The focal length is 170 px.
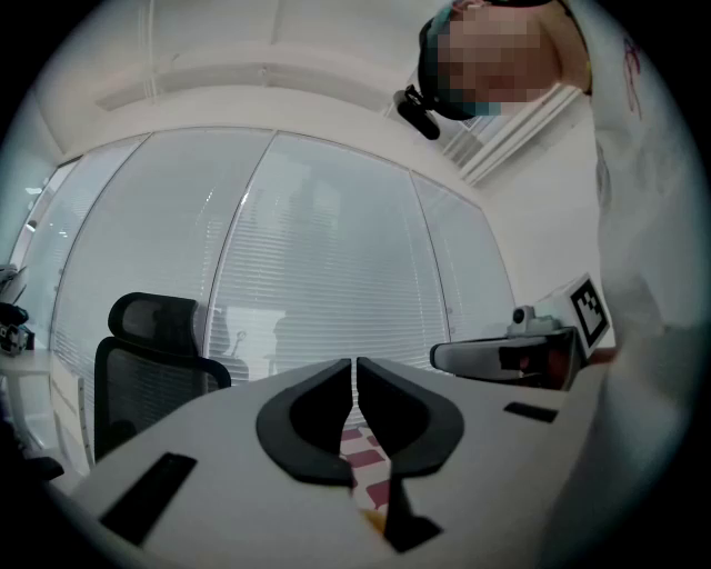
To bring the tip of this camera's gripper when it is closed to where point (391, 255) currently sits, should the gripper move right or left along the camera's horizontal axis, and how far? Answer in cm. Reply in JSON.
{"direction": "right", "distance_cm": 18.2}

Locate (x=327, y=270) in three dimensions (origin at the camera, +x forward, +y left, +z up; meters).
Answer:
(0.682, 0.111, 0.049)

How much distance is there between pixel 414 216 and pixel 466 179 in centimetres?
145.8

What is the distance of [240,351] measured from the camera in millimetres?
480

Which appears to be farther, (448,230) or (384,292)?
(448,230)

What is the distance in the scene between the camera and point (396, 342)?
2.256 ft

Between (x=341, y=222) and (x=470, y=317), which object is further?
(x=470, y=317)

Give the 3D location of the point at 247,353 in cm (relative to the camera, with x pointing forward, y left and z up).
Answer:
(48.6, 36.2, -24.3)

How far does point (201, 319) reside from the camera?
1.465ft

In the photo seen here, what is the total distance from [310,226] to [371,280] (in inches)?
14.47

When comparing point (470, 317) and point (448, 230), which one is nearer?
point (470, 317)

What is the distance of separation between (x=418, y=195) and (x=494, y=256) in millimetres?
977

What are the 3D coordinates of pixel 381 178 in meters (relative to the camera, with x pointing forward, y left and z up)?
(1.024, -0.187, 0.708)

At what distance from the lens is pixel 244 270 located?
56.3cm

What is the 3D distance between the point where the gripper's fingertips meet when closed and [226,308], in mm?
603

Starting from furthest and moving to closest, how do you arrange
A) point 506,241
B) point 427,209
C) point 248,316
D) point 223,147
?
1. point 506,241
2. point 427,209
3. point 223,147
4. point 248,316

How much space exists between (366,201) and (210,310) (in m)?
0.90

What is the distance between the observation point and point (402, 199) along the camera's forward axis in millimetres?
1025

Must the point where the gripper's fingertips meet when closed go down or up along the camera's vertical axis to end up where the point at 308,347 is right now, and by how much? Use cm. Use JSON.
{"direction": "down", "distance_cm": 17.9}

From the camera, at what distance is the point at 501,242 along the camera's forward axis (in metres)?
1.44

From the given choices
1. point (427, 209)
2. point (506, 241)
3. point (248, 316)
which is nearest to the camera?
point (248, 316)

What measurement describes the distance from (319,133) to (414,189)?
82.4 cm

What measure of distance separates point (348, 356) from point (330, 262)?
1.255ft

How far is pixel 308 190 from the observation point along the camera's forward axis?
0.78m

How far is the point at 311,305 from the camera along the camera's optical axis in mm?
618

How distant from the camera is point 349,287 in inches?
27.37

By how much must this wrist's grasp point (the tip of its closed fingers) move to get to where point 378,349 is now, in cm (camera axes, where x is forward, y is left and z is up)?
(54.2, -9.1, -22.1)
